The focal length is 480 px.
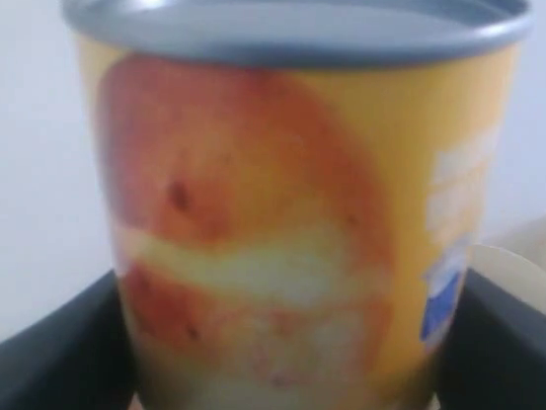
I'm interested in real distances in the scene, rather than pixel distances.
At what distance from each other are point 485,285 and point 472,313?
0.038 feet

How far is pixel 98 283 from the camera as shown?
10.4cm

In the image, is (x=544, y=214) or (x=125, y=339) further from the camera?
(x=544, y=214)

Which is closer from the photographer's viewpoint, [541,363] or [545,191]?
[541,363]

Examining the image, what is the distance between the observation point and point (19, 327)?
14.99 inches

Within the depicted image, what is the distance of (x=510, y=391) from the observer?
71 millimetres

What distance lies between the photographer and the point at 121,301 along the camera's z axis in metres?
0.10

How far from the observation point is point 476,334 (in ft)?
0.27

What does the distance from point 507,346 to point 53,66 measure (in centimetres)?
28.0

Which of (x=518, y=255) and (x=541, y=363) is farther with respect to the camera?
(x=518, y=255)

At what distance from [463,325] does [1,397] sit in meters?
0.07

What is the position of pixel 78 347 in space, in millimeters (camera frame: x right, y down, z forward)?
(-32, 24, 84)

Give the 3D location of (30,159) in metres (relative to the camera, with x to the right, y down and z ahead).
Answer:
(-0.149, -0.028, 0.302)

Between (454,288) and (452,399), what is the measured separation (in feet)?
0.07

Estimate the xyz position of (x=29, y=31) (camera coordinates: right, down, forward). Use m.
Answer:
(-0.134, -0.096, 0.267)

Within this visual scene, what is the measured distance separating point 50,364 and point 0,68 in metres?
0.25

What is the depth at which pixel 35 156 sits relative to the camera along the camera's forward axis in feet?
0.99

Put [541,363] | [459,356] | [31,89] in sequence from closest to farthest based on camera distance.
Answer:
[541,363]
[459,356]
[31,89]

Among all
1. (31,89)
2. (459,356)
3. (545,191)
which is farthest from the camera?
(545,191)

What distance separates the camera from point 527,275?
422 mm

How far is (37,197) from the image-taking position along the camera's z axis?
31.6 cm

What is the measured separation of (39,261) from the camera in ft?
1.13
